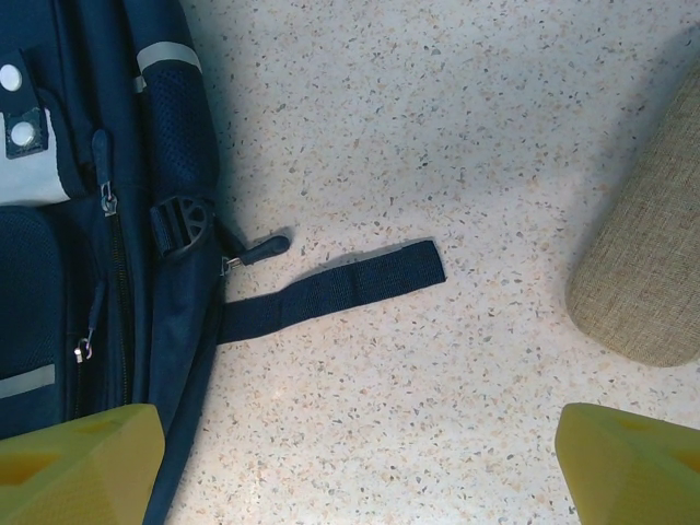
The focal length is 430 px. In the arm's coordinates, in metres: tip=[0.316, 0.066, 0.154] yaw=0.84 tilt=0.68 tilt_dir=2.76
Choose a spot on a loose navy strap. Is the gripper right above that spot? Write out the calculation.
Loose navy strap: pixel (339, 287)
Spot straight below the gripper: (430, 376)
Offset right in the image ≈ -0.049 m
Offset up in the image ≈ 0.050 m
Image right, in the arm's axes = (cos(yaw), sin(yaw)) = (cos(0.84), sin(0.84)) = (0.667, 0.745)
Image up, in the arm's axes = (-sin(yaw), cos(yaw)) = (-0.745, 0.667)
Move = offset right × image right + offset up × image up = -0.049 × (0.667, 0.745) + 0.050 × (-0.745, 0.667) = (-0.070, -0.003) m
New position = tip + move = (0.316, 0.066) + (-0.070, -0.003) = (0.246, 0.063) m
Length of the move = √((-0.070)² + (-0.003)²) = 0.070 m
Lined up (within 0.02 m)? 0.070 ≥ 0.02, so no
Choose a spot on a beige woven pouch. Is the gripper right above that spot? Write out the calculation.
Beige woven pouch: pixel (645, 252)
Spot straight below the gripper: (430, 376)
Offset right in the image ≈ 0.096 m
Offset up in the image ≈ 0.054 m
Image right, in the arm's axes = (cos(yaw), sin(yaw)) = (cos(0.84), sin(0.84)) = (0.667, 0.745)
Image up, in the arm's axes = (-sin(yaw), cos(yaw)) = (-0.745, 0.667)
Move = offset right × image right + offset up × image up = 0.096 × (0.667, 0.745) + 0.054 × (-0.745, 0.667) = (0.024, 0.108) m
New position = tip + move = (0.316, 0.066) + (0.024, 0.108) = (0.340, 0.174) m
Length of the move = √(0.024² + 0.108²) = 0.111 m
Lined up (within 0.02 m)? 0.111 ≥ 0.02, so no
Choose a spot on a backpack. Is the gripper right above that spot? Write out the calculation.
Backpack: pixel (66, 219)
Spot straight below the gripper: (430, 376)
Offset right in the image ≈ -0.193 m
Offset up in the image ≈ 0.088 m
Image right, in the arm's axes = (cos(yaw), sin(yaw)) = (cos(0.84), sin(0.84)) = (0.667, 0.745)
Image up, in the arm's axes = (-sin(yaw), cos(yaw)) = (-0.745, 0.667)
Move = offset right × image right + offset up × image up = -0.193 × (0.667, 0.745) + 0.088 × (-0.745, 0.667) = (-0.194, -0.085) m
New position = tip + move = (0.316, 0.066) + (-0.194, -0.085) = (0.122, -0.019) m
Length of the move = √((-0.194)² + (-0.085)²) = 0.212 m
Lined up (within 0.02 m)? 0.212 ≥ 0.02, so no
